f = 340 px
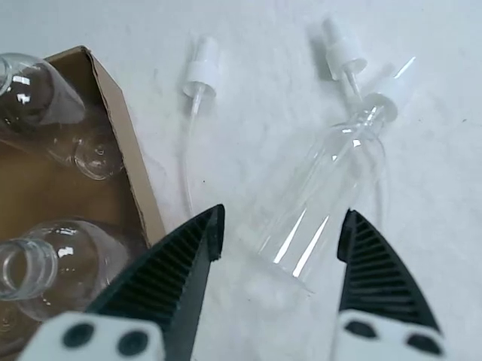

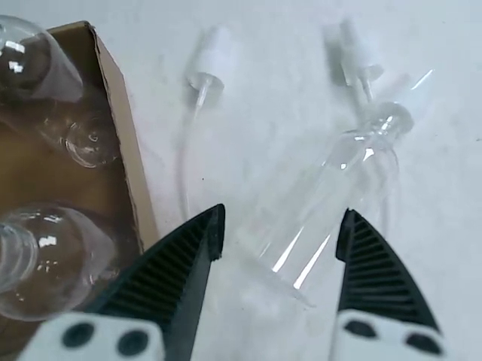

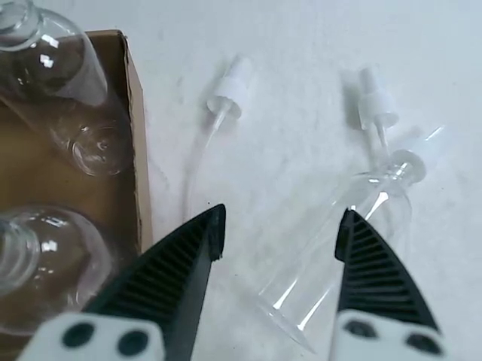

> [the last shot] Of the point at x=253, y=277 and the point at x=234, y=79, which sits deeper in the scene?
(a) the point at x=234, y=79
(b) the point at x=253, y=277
a
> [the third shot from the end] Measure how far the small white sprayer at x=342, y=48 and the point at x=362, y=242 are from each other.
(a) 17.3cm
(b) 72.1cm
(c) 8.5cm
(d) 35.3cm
a
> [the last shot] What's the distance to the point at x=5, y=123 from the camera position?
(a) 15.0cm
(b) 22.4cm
b
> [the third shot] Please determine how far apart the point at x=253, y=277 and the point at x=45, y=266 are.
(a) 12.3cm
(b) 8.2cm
a
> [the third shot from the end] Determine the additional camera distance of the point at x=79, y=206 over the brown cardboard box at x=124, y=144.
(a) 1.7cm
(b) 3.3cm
b
